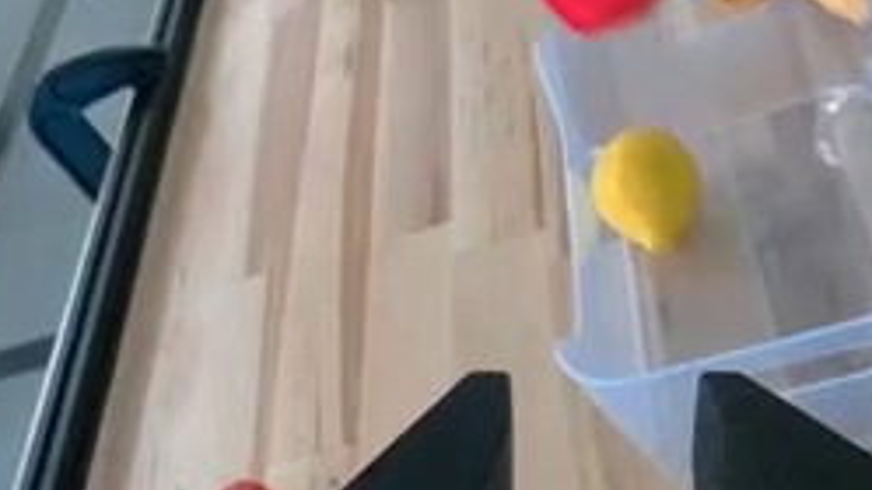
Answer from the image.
If this photo were flipped horizontally, which side would the small yellow fruit at pixel <646, 183> be on, left or right?
1) right
2) left
Answer:
2
With the least rotation, the arm should get the small yellow fruit at pixel <646, 183> off the edge of the image. Should the camera yaw right or left?
1) right
2) left
Answer:
2
